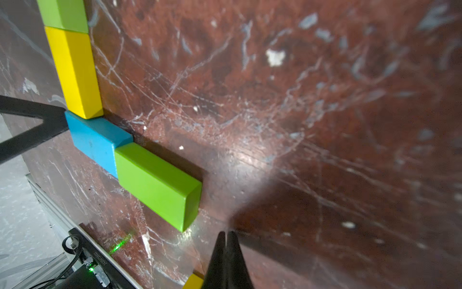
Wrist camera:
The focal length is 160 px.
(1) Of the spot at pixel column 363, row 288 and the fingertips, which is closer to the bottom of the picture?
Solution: the spot at pixel column 363, row 288
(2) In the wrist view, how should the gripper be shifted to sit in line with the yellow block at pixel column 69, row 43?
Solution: 9.2 centimeters to the left, 9.5 centimeters up
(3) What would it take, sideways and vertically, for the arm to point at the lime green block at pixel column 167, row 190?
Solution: 3.3 centimeters to the left, 2.7 centimeters up
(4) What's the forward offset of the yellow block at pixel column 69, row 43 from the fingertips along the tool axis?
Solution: 4.5 centimeters
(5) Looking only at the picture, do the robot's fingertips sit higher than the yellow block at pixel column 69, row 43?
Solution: no
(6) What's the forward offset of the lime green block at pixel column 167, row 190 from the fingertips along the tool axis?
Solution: 0.7 centimeters
